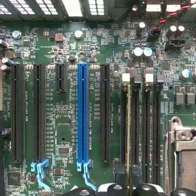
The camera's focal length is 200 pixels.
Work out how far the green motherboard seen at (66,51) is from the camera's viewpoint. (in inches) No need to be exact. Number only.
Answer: 8
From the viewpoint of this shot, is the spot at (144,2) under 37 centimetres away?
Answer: yes
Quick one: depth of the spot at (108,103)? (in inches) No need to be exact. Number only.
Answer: 8
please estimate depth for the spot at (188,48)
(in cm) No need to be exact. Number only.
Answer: 19
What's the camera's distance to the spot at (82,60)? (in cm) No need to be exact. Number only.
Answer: 20
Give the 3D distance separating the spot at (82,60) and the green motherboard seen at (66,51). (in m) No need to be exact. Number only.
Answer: 0.02
